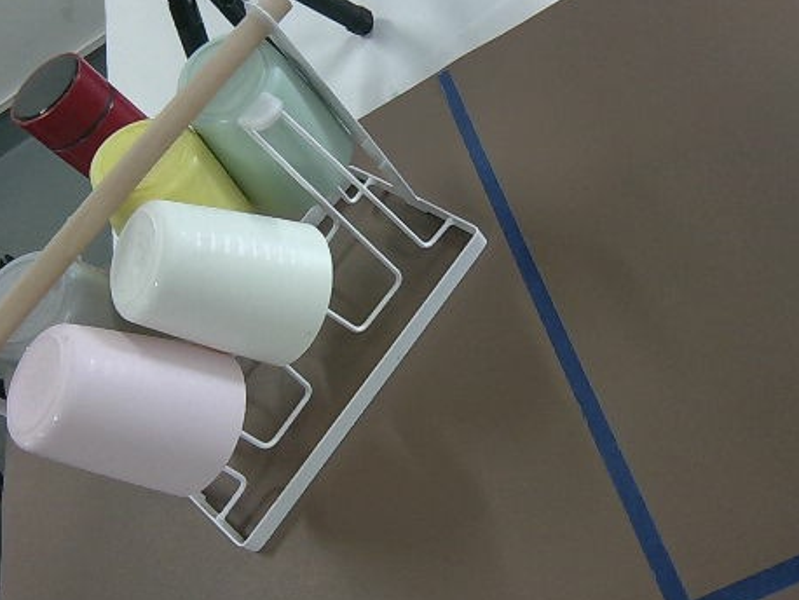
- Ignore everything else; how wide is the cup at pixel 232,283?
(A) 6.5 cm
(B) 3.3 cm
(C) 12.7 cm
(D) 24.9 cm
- (A) 6.5 cm
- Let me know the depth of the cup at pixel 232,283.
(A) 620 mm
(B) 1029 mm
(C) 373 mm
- (C) 373 mm
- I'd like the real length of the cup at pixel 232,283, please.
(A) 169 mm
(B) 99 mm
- (B) 99 mm
